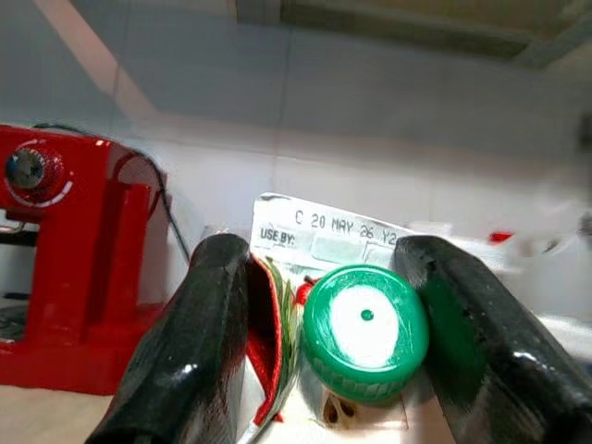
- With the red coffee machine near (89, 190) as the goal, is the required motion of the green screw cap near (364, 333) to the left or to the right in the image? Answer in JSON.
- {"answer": "left"}
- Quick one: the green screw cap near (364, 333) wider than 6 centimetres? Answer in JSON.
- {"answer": false}
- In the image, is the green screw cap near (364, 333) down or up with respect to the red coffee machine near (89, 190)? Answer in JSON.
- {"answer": "down"}
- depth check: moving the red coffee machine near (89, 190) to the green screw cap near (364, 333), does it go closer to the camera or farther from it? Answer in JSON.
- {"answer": "closer"}
